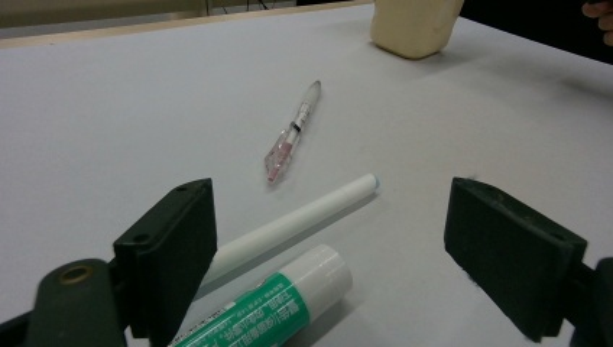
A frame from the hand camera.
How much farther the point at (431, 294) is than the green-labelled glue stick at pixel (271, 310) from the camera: 37 mm.
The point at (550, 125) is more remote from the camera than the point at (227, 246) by 141 mm.
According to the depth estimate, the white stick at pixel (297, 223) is 173 mm from the camera.
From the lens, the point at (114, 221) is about 170 mm away.
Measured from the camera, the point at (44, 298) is 50 mm away.
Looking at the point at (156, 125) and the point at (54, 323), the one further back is the point at (156, 125).
